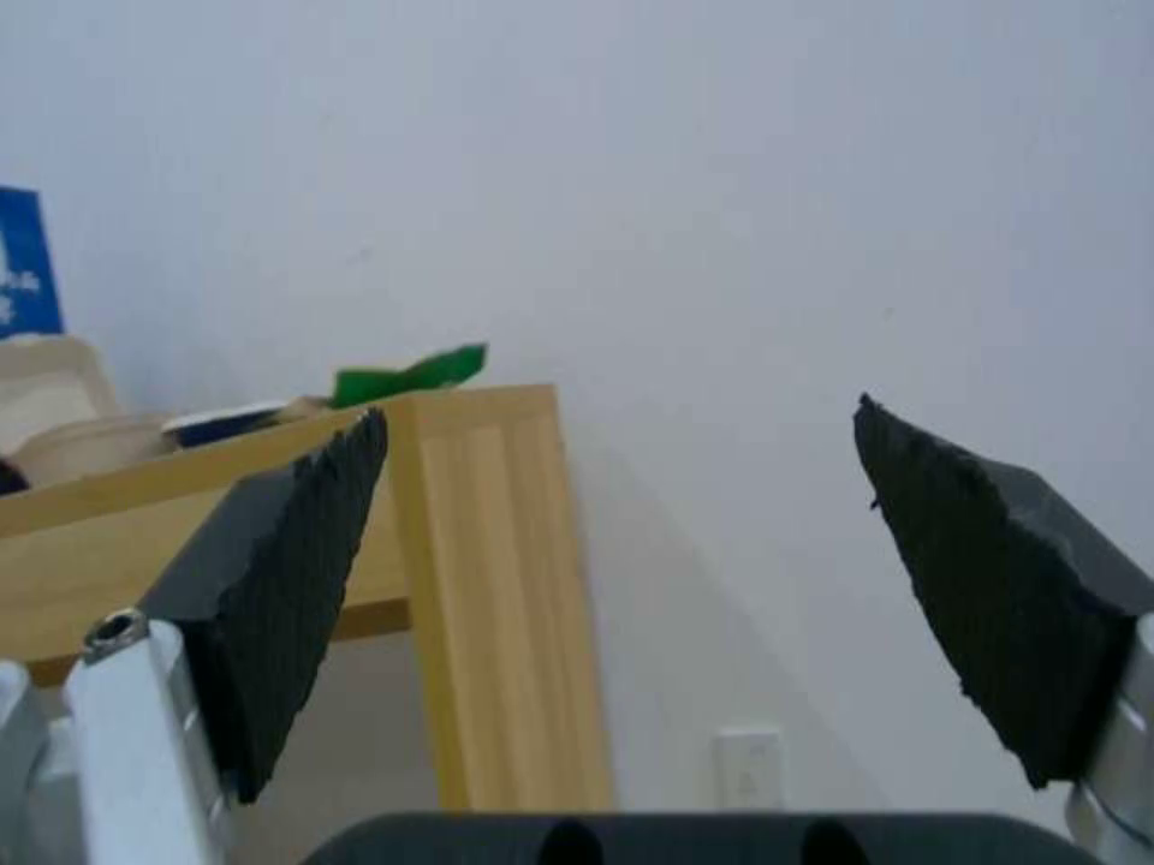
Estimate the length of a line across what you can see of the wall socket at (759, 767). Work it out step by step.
True size ≈ 9.1 cm
Endpoints: (716, 769), (784, 767)
Size in pixels = √((784 - 716)² + (769 - 767)²) = 68 px
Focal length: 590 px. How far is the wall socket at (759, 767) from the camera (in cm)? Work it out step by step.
Distance from the camera = focal length · true size / size in pixels = 590 · 9.1 / 68 = 79.0 cm
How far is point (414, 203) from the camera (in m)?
0.858
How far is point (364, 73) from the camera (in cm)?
85.7
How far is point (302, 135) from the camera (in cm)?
88.8
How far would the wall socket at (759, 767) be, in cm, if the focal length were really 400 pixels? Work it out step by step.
Distance from the camera = focal length · true size / size in pixels = 400 · 9.1 / 68 = 53.5 cm
